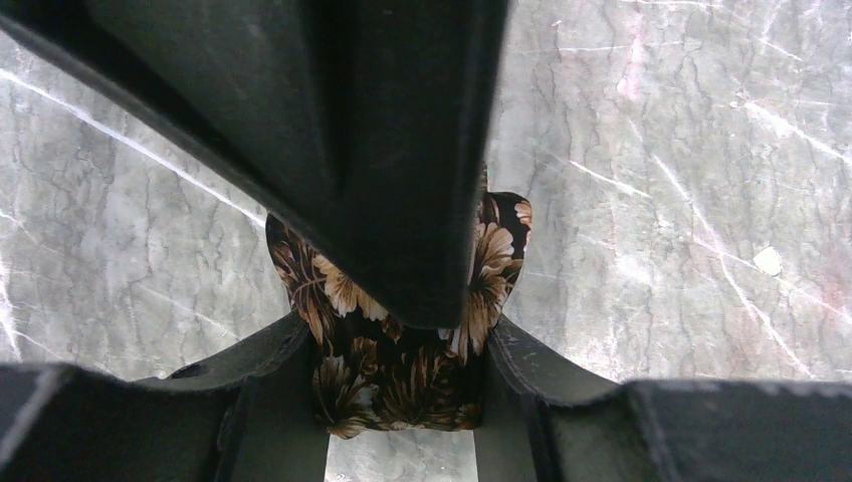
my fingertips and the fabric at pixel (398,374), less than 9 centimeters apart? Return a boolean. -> True
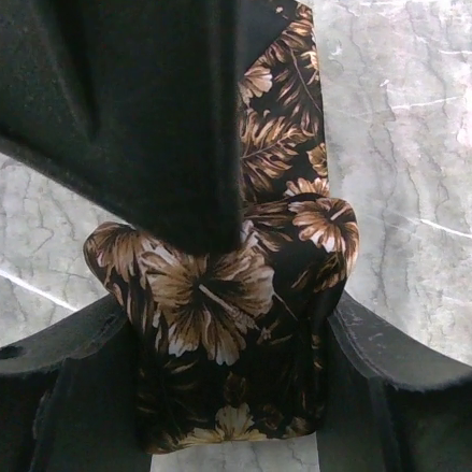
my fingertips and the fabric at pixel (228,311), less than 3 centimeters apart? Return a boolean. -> False
